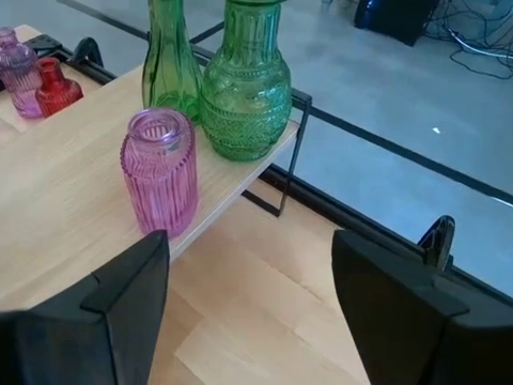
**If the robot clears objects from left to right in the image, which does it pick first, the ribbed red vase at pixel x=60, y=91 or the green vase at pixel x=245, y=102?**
the ribbed red vase

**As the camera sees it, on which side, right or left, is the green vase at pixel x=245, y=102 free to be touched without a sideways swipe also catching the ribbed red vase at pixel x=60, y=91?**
right

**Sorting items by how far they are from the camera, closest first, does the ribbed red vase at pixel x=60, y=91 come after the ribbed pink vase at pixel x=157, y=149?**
yes

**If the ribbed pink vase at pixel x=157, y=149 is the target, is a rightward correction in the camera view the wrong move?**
yes

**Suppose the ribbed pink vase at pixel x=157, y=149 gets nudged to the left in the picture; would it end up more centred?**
no

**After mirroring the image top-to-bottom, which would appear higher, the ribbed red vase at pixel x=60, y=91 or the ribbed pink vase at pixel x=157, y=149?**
the ribbed pink vase

